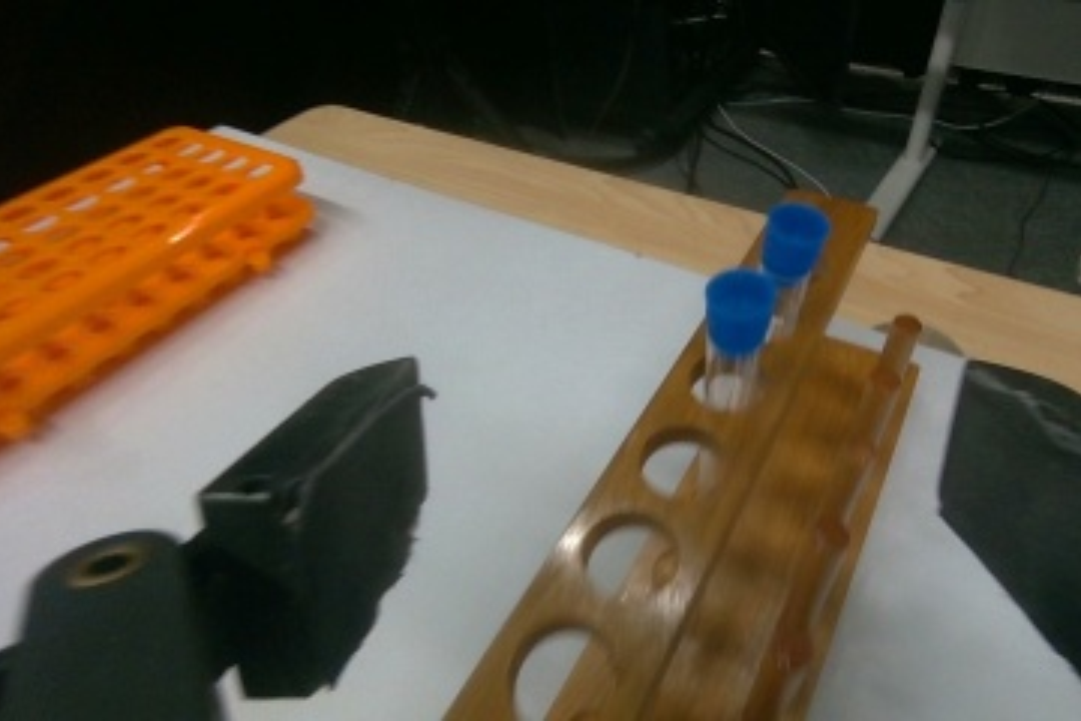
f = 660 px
Which way the wooden tube rack located at (710,632) moves to reach the orange rack located at (148,232), left or right in the image: left.
To place the test tube located at (740,289) at the orange rack located at (148,232), the robot would have to move it horizontally to the left in the image.
Judged by distance to the camera, the orange rack located at (148,232) versus the test tube located at (740,289) is farther.
the on-screen vertical direction for getting the wooden tube rack located at (710,632) to the test tube located at (740,289) is up
Judged by distance to the camera, the orange rack located at (148,232) versus the wooden tube rack located at (710,632) is farther.
Vertical direction of the wooden tube rack located at (710,632) from the orange rack located at (148,232) in the frame: down
